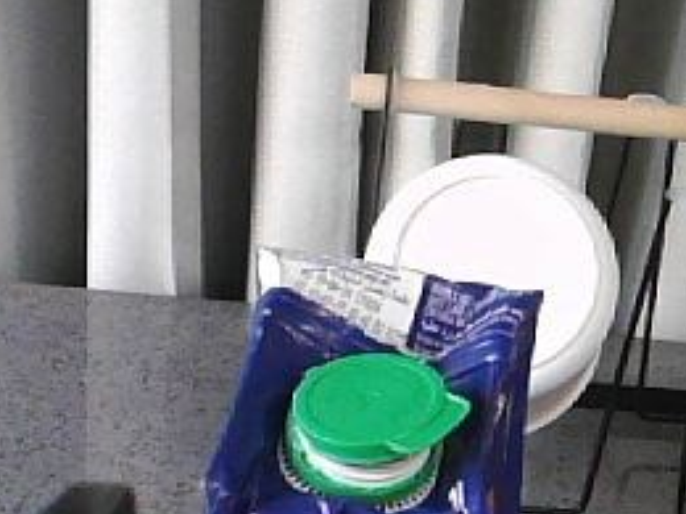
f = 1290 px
If you measured straight from the spot at pixel x=91, y=22 to the spot at pixel x=418, y=341 with a ruler, what would you get? In millimeters, please. Digits only.

402

depth from camera for the spot at pixel x=91, y=22
In millimeters, please. Digits only.

636

How far back from the spot at pixel x=109, y=502 is the spot at pixel x=608, y=56 along the optical axis? In millimeters, please. Digits only.

531

What is the depth value of the spot at pixel x=418, y=341? In millimeters, please. Digits only.

281

